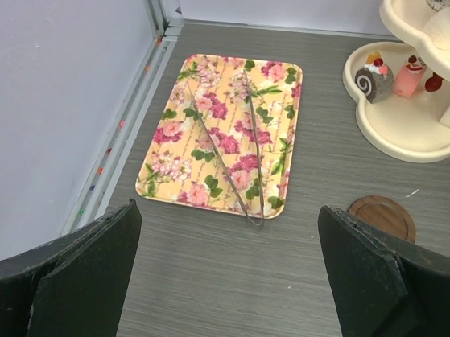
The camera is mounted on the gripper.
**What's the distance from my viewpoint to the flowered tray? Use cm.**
47.0 centimeters

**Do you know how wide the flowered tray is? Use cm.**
21.6 centimeters

